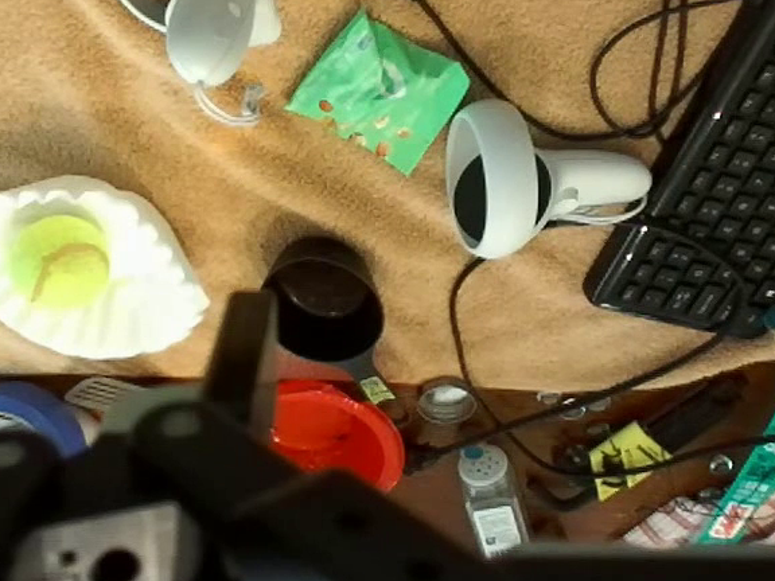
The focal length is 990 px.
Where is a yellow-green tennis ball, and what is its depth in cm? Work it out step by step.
Location: (58, 254)
Opposite edges: (8, 262), (108, 262)
Apparent size = 108 − 8 = 100 px
True size ≈ 6.1 cm
Depth = focal length × true size ÷ apparent size = 990 × 6.1 ÷ 100 = 60.4 cm
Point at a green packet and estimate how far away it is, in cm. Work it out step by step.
Location: (381, 86)
Opposite edges: (320, 58), (444, 127)
Apparent size = √((444 − 320)² + (127 − 58)²) = 142 px
True size ≈ 8.5 cm
Depth = focal length × true size ÷ apparent size = 990 × 8.5 ÷ 142 = 59.3 cm
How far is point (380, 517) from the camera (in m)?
0.091
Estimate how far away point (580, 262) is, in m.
0.673
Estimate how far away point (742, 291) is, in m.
0.664
